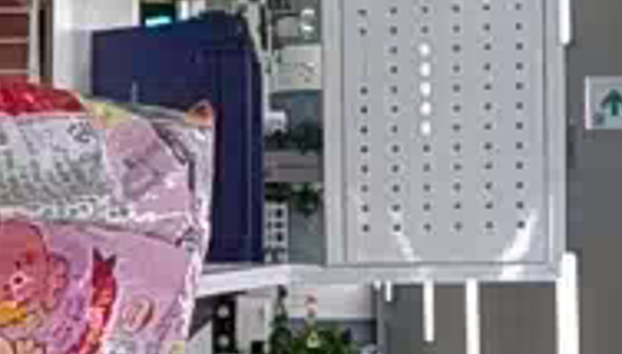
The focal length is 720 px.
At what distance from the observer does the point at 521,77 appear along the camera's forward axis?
1.982 ft

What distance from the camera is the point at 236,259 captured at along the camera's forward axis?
54.17 inches

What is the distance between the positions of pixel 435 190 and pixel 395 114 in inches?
2.75

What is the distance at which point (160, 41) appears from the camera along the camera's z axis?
1439 mm

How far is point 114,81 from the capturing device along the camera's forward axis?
56.75 inches

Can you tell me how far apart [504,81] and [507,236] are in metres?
0.126

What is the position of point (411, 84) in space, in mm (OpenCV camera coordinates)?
(80, -75, 599)

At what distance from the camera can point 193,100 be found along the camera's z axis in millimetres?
1419

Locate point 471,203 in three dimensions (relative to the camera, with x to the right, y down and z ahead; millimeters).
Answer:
(128, 22, 600)

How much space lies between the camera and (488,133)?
0.601 metres

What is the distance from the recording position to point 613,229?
11.515ft

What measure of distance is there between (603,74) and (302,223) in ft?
39.067

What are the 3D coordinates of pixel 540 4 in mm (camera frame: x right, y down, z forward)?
(184, -139, 608)

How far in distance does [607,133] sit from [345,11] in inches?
113.22

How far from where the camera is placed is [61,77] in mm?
1295

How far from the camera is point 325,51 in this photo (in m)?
0.598
